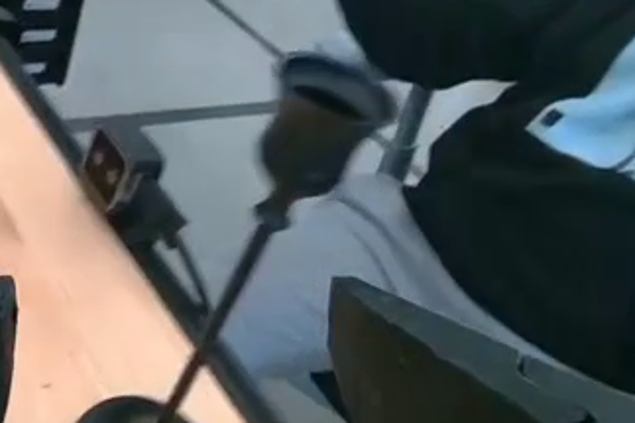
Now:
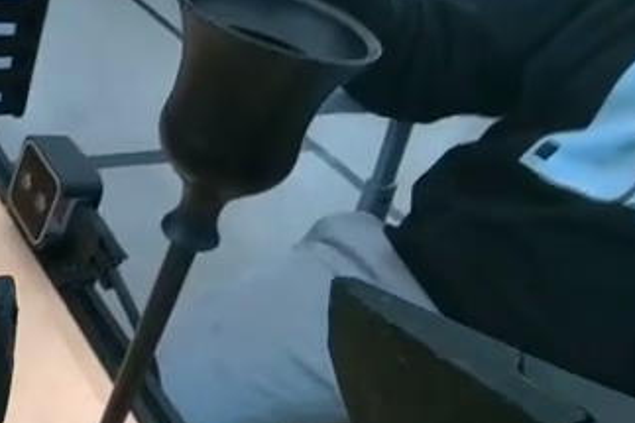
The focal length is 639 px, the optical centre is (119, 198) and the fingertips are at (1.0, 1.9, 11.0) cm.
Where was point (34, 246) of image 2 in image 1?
[106, 213]
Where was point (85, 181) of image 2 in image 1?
[148, 159]
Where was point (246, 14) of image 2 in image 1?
[319, 79]
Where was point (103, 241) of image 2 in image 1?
[165, 208]
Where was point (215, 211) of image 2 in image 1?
[287, 203]
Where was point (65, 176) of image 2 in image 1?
[132, 155]
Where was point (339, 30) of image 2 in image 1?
[376, 95]
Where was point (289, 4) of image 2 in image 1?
[346, 75]
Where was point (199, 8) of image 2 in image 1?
[289, 78]
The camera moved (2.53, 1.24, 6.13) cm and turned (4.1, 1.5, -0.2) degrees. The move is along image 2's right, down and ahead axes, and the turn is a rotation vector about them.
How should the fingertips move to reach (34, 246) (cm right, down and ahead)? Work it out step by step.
In image 1: (106, 213)
Lens distortion: small
Corrected for the turn = (106, 213) rotated by (-4.1, -1.5, 0.2) degrees = (89, 259)
Disparity in x = 89 - 34 = 55 px
Pixels from centre = 89 - 119 = -30 px
Depth = (focal length · move right - pixels from centre · move ahead) / disparity = (639 · 2.53 - (-30) · 6.13) / 55 = (1616.67 - (-183.9)) / 55 = 1800.57 / 55 = 32.7 cm
Right of the camera = (x - centre x) · depth / focal length = (34 - 119) · 32.7 / 639 = -4.3 cm
Down from the camera = (y - centre y) · depth / focal length = (246 - 198) · 32.7 / 639 = 2.5 cm
Offset = (right, down, depth) - fingertips = (-4.3, 2.5, 32.7) - (1.0, 1.9, 11.0) = (-5.3, 0.6, 21.7) cm
If I closed now, would that point be between the fingertips? no
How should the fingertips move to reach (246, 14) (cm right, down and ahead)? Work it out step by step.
In image 1: (319, 79)
Lens distortion: small
Corrected for the turn = (319, 79) rotated by (-4.1, -1.5, 0.2) degrees = (299, 127)
Disparity in y = 127 - 14 = 113 px
Pixels from centre = 127 - 198 = -71 px
Depth = (focal length · move down - pixels from centre · move ahead) / disparity = (639 · 1.24 - (-71) · 6.13) / 113 = (792.36 - (-435.23)) / 113 = 1227.59 / 113 = 10.9 cm
Right of the camera = (x - centre x) · depth / focal length = (246 - 119) · 10.9 / 639 = 2.2 cm
Down from the camera = (y - centre y) · depth / focal length = (14 - 198) · 10.9 / 639 = -3.1 cm
Offset = (right, down, depth) - fingertips = (2.2, -3.1, 10.9) - (1.0, 1.9, 11.0) = (1.2, -5.0, -0.1) cm
If I closed now, would that point be between the fingertips? no
